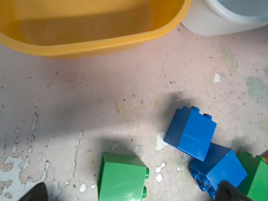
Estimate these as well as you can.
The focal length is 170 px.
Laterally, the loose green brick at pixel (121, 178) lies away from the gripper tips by 0.3 inches left.
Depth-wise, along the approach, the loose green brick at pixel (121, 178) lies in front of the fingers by 1.6 inches.
